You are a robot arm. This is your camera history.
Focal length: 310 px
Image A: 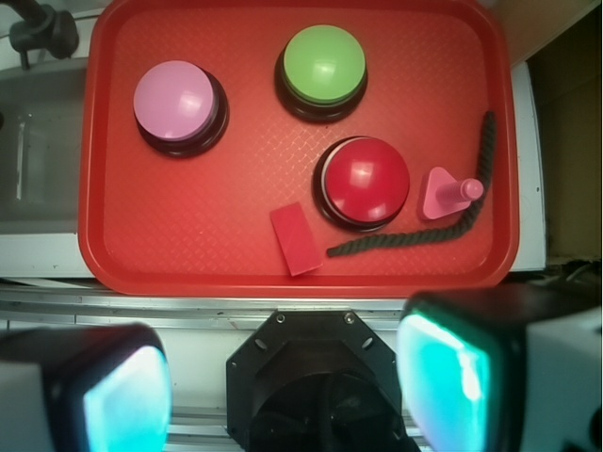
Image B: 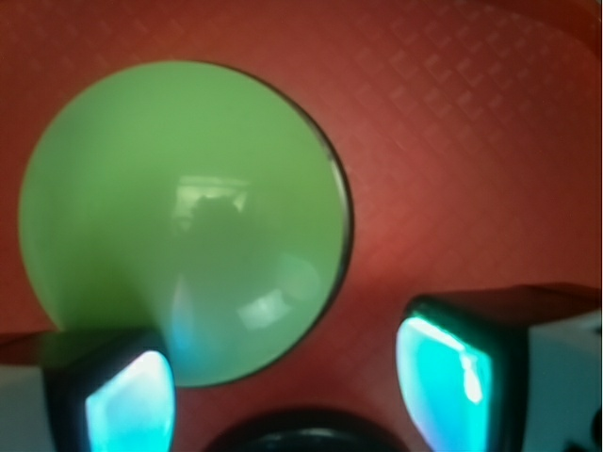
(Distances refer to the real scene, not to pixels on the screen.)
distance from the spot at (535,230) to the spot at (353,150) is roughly 71 mm
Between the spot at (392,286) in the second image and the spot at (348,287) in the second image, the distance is 14 mm.
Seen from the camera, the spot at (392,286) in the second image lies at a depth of 98 mm.
